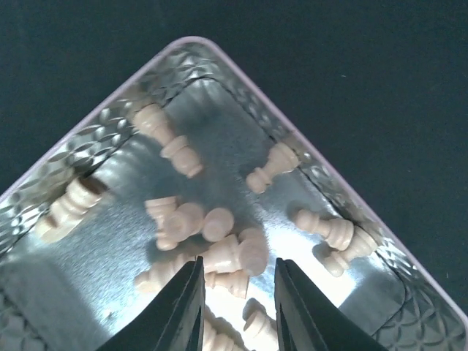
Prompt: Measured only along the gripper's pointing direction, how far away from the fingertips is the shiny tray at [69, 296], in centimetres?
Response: Approx. 4.1 cm.

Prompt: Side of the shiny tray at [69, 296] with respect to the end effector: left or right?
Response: Going by the photo, left.

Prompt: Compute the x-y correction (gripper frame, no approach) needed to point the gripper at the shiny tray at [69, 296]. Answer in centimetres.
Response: Shift 9.5 cm left and 5.9 cm down.

